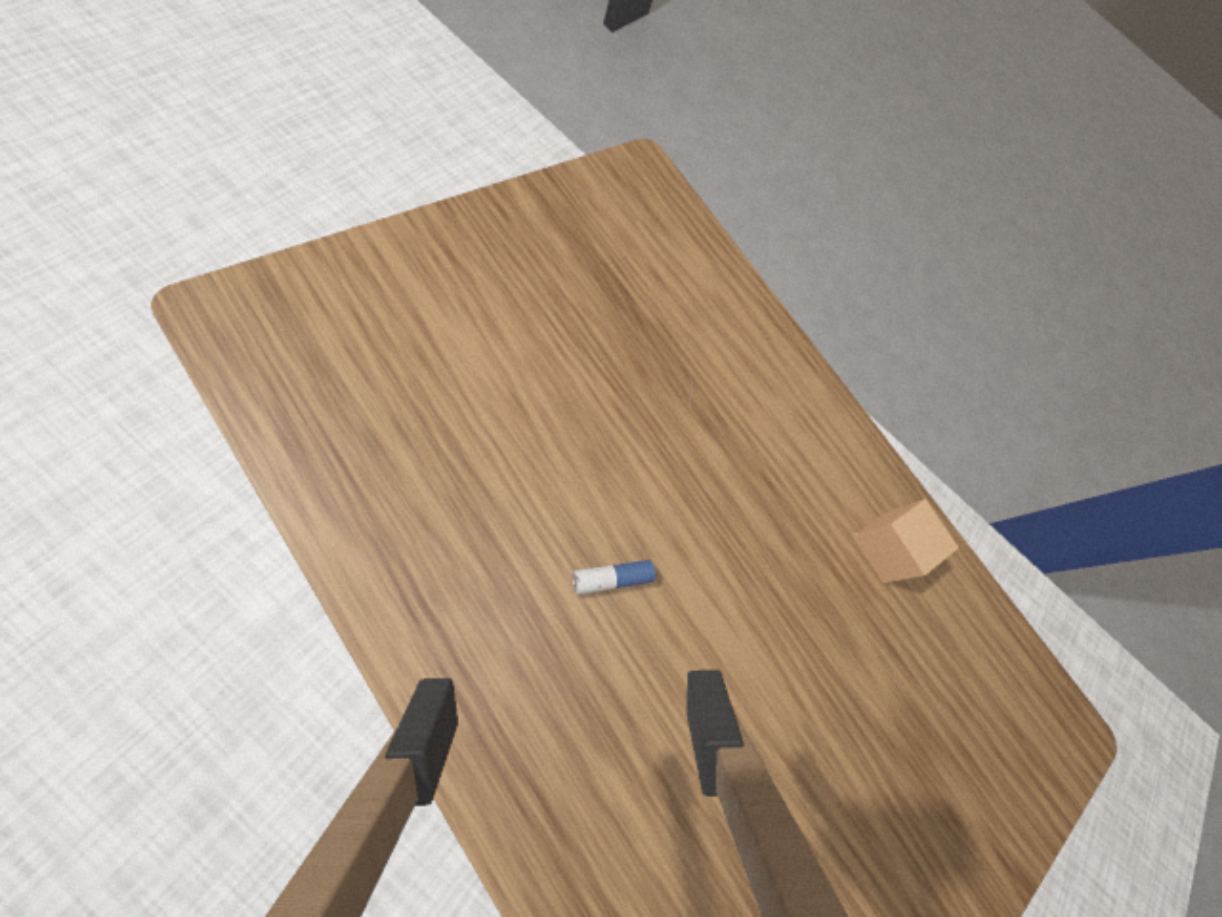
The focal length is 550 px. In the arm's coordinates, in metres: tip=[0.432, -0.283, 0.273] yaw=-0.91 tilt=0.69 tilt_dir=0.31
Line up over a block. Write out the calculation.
Block: at (905, 541)
Where the gripper would land, going straight down: (500, 677)
Offset right in the picture ≈ 0.260 m
Offset up in the picture ≈ 0.077 m
Picture right, in the arm's axes = (cos(yaw), sin(yaw)) = (cos(-0.91), sin(-0.91)) = (0.614, -0.790)
Picture up, in the arm's axes = (-sin(yaw), cos(yaw)) = (0.790, 0.614)
Move = offset right * picture right + offset up * picture up = 0.260 * (0.614, -0.790) + 0.077 * (0.790, 0.614) = (0.220, -0.158) m
Goal = tip + move = (0.432, -0.283) + (0.220, -0.158) = (0.652, -0.441) m
Distance to move = sqrt(0.220^2 + (-0.158)^2) = 0.271 m
Already lined up (within 0.02 m)? 0.271 >= 0.02, so no
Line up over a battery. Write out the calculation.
Battery: at (613, 577)
Where the gripper would land, going straight down: (500, 677)
Offset right in the picture ≈ 0.062 m
Offset up in the picture ≈ 0.054 m
Picture right, in the arm's axes = (cos(yaw), sin(yaw)) = (cos(-0.91), sin(-0.91)) = (0.614, -0.790)
Picture up, in the arm's axes = (-sin(yaw), cos(yaw)) = (0.790, 0.614)
Move = offset right * picture right + offset up * picture up = 0.062 * (0.614, -0.790) + 0.054 * (0.790, 0.614) = (0.081, -0.016) m
Goal = tip + move = (0.432, -0.283) + (0.081, -0.016) = (0.513, -0.299) m
Distance to move = sqrt(0.081^2 + (-0.016)^2) = 0.083 m
Already lined up (within 0.02 m)? 0.083 >= 0.02, so no
